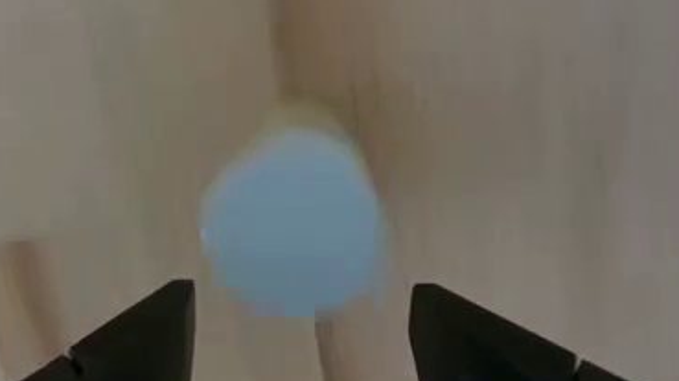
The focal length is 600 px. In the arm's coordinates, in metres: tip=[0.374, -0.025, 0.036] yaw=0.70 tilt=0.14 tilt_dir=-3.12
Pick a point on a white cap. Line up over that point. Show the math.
White cap: at (293, 221)
Going straight down, the gripper lands at: (319, 238)
Offset right in the image ≈ -0.003 m
Offset up in the image ≈ 0.021 m
Image right, in the arm's axes = (cos(yaw), sin(yaw)) = (cos(0.70), sin(0.70)) = (0.765, 0.644)
Image up, in the arm's axes = (-sin(yaw), cos(yaw)) = (-0.644, 0.765)
Move = offset right · image right + offset up · image up = -0.003 · (0.765, 0.644) + 0.021 · (-0.644, 0.765) = (-0.016, 0.014) m
Goal = tip + move = (0.374, -0.025) + (-0.016, 0.014) = (0.358, -0.011) m
Length of the move = √((-0.016)² + 0.014²) = 0.021 m
Lined up before moving (within 0.02 m)? 0.021 ≥ 0.02, so no
